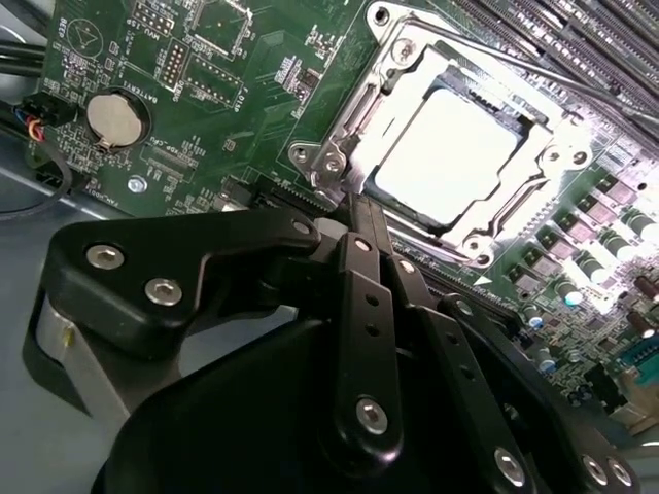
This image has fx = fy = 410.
The point at (322,296): how much farther than the point at (510,454)? Answer in millimeters. Digits only. 41
Let me check the distance from the metal-framed socket at pixel (359,114) to the point at (162,74). Answer in millimeters. Digits only. 74
Which lies at a shorter distance from the camera: the point at (180,201) or the metal-framed socket at pixel (359,114)? metal-framed socket at pixel (359,114)
How far from the camera would you say the point at (317,453) is? Answer in millimeters. Digits only. 64
Please tell me the depth of the point at (26,161) as seen from the camera. Answer in millimeters. Digits only. 166
Give me the depth of the point at (101,99). Answer in millimeters. Digits only. 147
In this picture, how far from the camera is the point at (162,74)? Answer in millimeters. Digits only. 148
